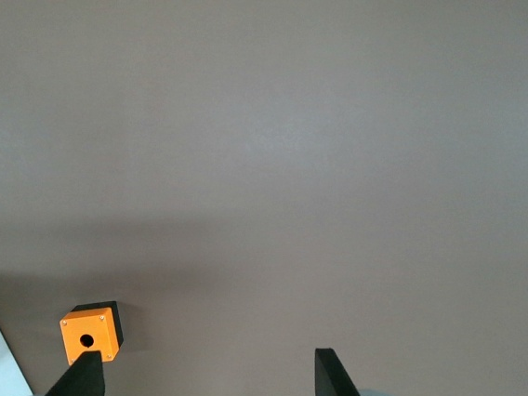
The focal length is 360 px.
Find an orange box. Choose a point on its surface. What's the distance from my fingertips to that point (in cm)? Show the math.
Where the fingertips would meet: at (208, 355), depth ≈ 16.4 cm
Orange box: at (91, 327), depth ≈ 55.8 cm
Ahead = object depth - fingertip depth = 55.8 - 16.4 = 39.4 cm
Right of the fingertips ≈ -20.9 cm
Down from the fingertips ≈ 10.1 cm
Distance = sqrt(ahead^2 + right^2 + down^2) = sqrt(39.4^2 + (-20.9)^2 + 10.1^2) = 45.7 cm
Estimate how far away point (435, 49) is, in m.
0.57
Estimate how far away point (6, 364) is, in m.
0.60
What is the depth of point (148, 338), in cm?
63.1
